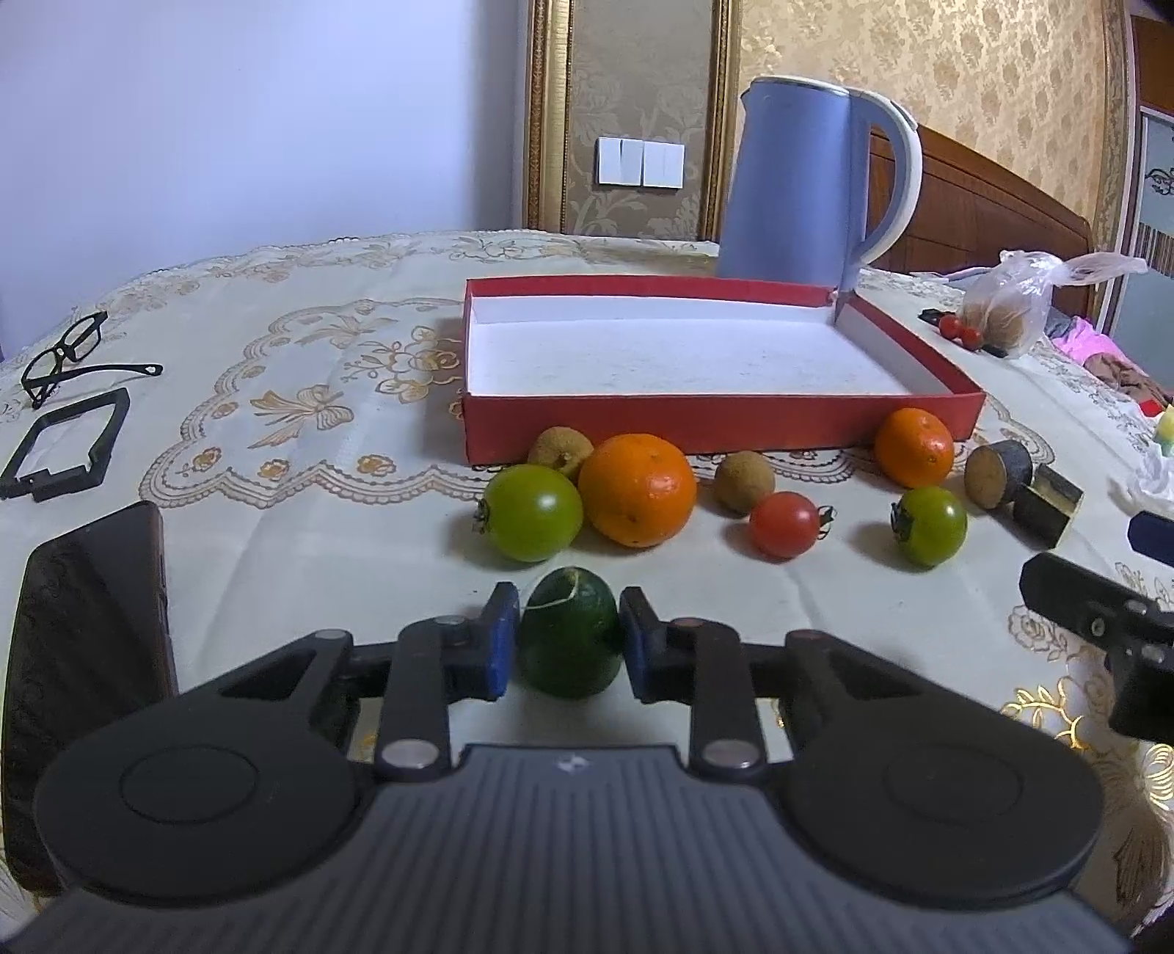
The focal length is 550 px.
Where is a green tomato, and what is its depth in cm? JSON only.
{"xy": [533, 512], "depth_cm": 18.2}
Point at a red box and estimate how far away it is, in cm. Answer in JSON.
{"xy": [720, 426], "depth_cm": 24.7}
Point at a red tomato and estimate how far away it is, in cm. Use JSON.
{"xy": [786, 525], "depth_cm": 19.2}
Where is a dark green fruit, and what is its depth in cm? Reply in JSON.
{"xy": [569, 650], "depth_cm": 13.2}
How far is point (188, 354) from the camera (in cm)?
34.8
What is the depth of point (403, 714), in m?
0.07
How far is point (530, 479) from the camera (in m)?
0.19
